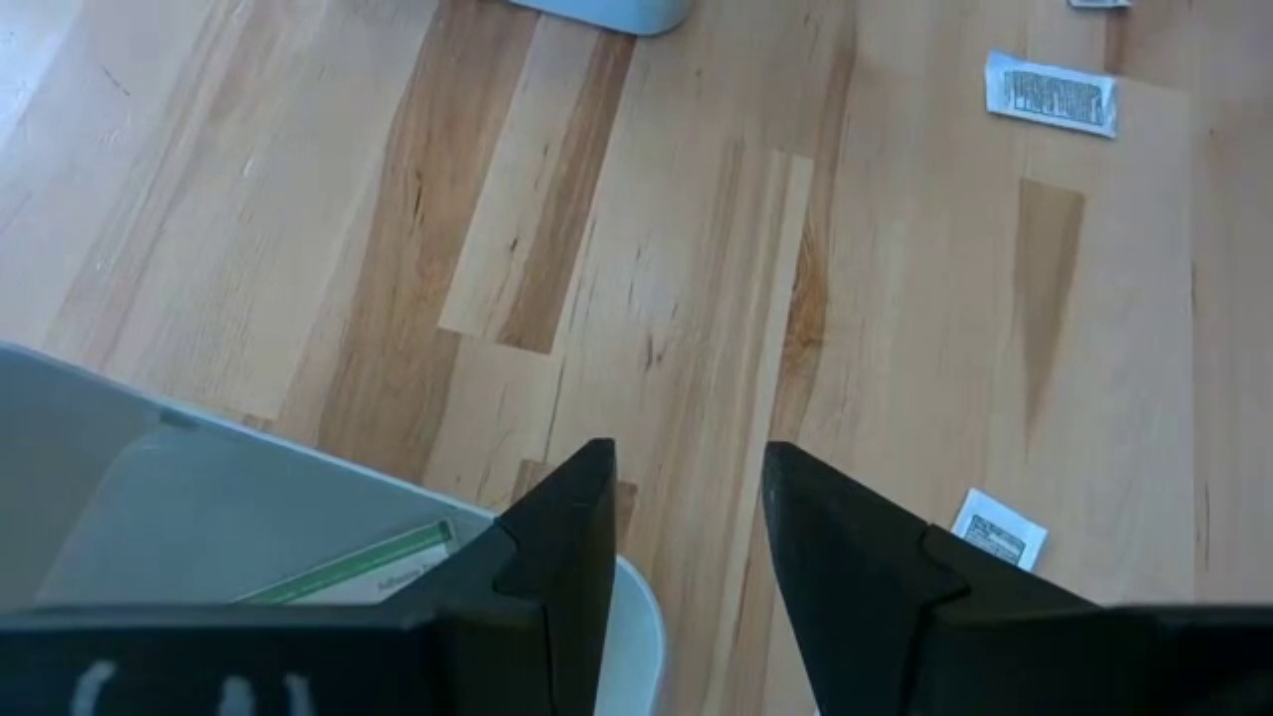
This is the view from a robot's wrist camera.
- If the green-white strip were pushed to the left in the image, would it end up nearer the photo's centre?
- no
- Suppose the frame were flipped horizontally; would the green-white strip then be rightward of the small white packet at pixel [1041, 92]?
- yes
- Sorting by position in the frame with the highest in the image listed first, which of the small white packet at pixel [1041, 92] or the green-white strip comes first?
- the small white packet
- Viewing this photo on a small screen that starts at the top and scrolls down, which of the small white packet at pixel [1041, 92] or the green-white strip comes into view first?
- the small white packet
